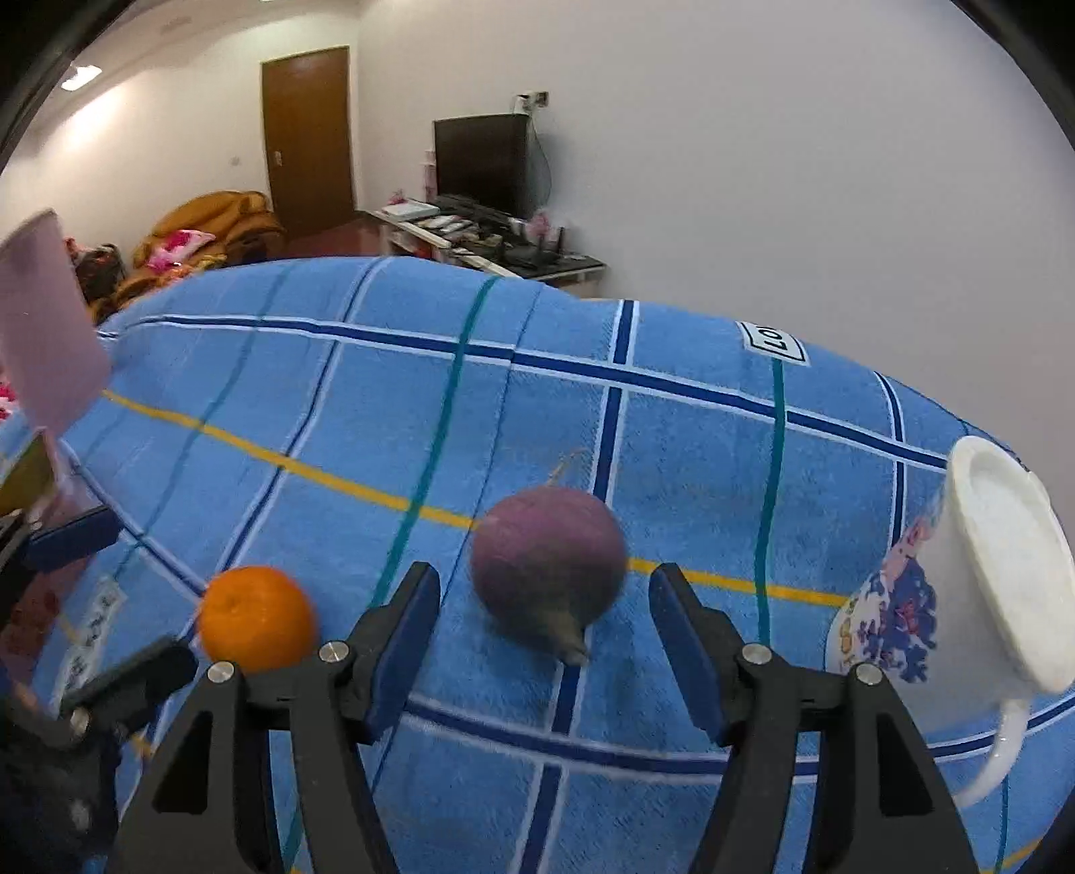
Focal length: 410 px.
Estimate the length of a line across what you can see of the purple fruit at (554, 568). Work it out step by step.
Physical size ≈ 5.2 cm
Endpoints: (474, 528), (615, 599)
Apparent size = √((615 - 474)² + (599 - 528)²) = 158 px
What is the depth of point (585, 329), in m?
0.201
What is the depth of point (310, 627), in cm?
12.7
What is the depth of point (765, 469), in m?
0.179
